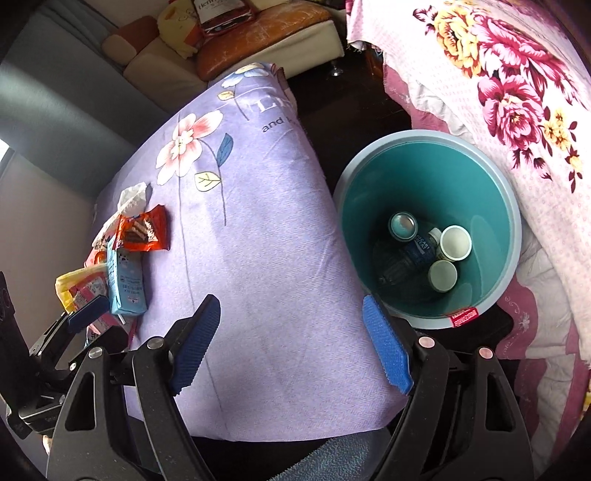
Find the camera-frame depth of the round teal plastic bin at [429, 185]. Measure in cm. 31cm
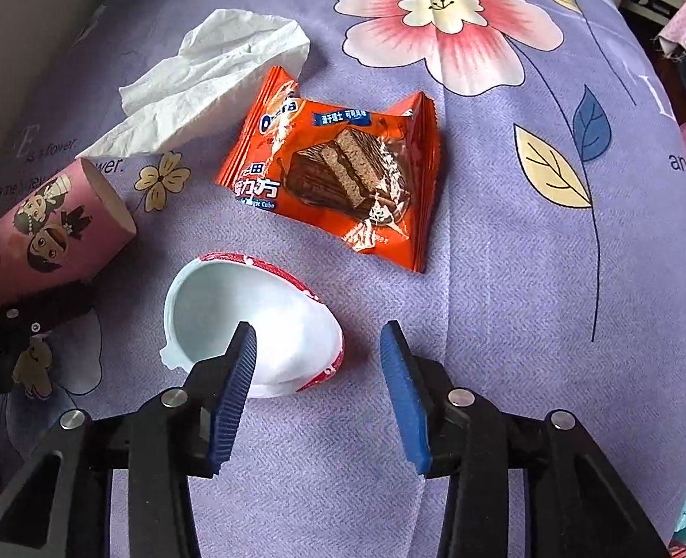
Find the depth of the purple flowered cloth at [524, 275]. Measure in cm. 14cm
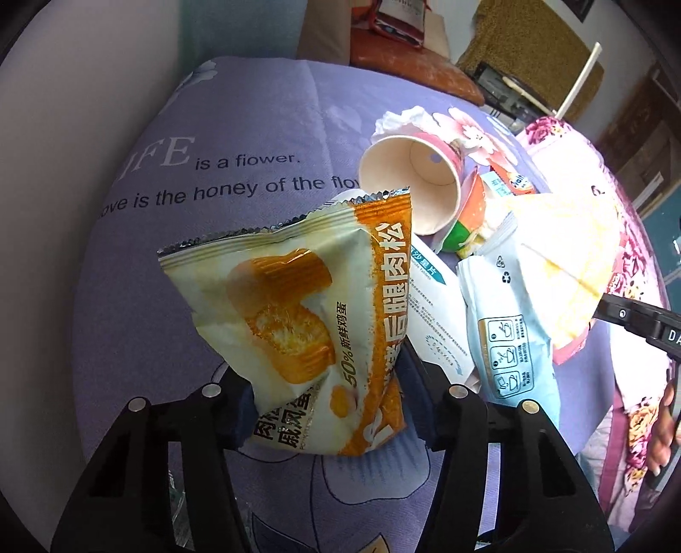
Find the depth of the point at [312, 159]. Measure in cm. 21cm
